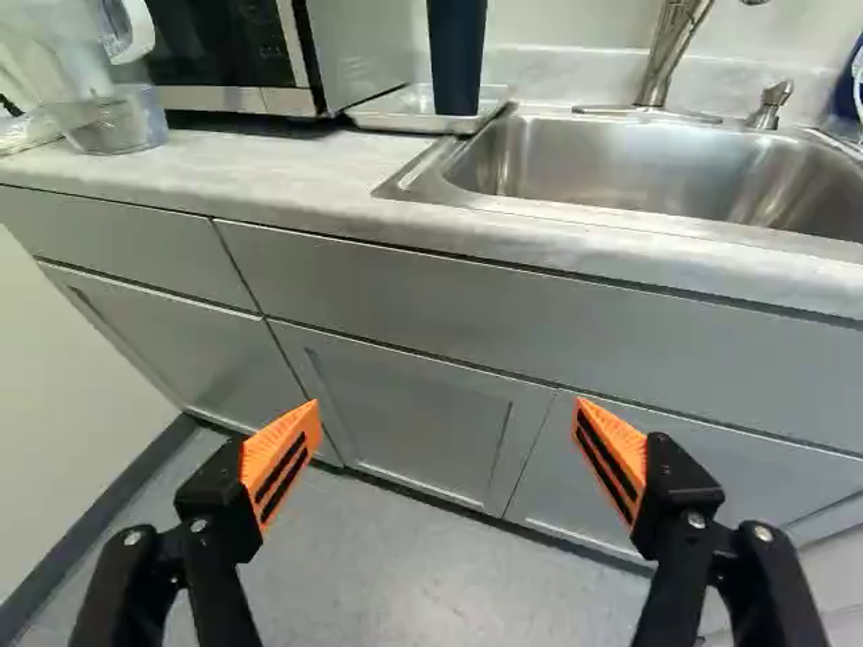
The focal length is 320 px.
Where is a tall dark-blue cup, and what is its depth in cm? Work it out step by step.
Position in the image: (456, 20)
Edge pixels: (430, 57), (482, 57)
Apparent size = 482 - 430 = 52 px
Physical size ~ 7.6 cm
Depth = focal length * physical size / apparent size = 320 * 7.6 / 52 = 46.8 cm
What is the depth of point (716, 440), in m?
0.38
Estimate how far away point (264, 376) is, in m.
0.66
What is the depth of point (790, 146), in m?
0.51
